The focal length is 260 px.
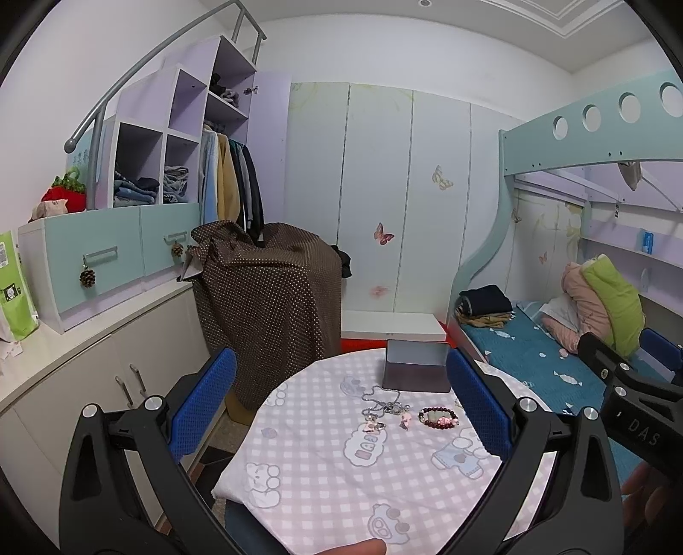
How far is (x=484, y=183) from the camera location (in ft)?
4.711

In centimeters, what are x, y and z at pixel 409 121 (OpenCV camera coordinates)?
(41.3, -94.1, 138.2)

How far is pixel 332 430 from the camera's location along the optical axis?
374mm

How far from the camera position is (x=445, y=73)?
126.4cm

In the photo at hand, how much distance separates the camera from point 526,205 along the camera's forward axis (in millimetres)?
1430

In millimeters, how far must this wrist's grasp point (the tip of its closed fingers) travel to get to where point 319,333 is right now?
780

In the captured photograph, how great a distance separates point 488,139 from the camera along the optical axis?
1358 millimetres

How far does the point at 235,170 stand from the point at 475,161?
4.663 feet

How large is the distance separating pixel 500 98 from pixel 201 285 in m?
2.111

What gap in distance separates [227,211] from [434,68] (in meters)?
1.576

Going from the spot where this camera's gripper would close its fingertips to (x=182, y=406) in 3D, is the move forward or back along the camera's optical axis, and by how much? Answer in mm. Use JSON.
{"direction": "back", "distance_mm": 66}

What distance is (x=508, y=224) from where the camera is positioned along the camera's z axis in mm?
1466

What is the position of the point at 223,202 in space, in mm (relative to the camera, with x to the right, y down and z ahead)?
(-535, -326, 1069)

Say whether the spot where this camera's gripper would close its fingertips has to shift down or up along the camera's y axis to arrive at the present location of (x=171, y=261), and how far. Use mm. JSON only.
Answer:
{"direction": "up", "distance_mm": 87}

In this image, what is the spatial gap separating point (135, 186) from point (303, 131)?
108.3 centimetres

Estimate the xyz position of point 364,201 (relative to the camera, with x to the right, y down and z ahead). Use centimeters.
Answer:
(13.6, -44.0, 152.8)

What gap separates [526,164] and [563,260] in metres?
0.927

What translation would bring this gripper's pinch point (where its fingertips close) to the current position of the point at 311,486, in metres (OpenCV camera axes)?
(-0.040, 0.246, 0.131)

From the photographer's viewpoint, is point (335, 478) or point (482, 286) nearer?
point (335, 478)

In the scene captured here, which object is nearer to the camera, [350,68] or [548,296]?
[350,68]

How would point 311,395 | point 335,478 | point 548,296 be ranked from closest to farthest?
point 335,478, point 311,395, point 548,296

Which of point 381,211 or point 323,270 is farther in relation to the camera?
point 381,211

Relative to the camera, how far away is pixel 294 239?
1317mm

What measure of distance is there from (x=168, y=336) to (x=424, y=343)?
0.783 m

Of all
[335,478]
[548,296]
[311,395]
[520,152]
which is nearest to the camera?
[335,478]

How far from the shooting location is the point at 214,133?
0.972 metres

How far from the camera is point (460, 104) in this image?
1317 mm
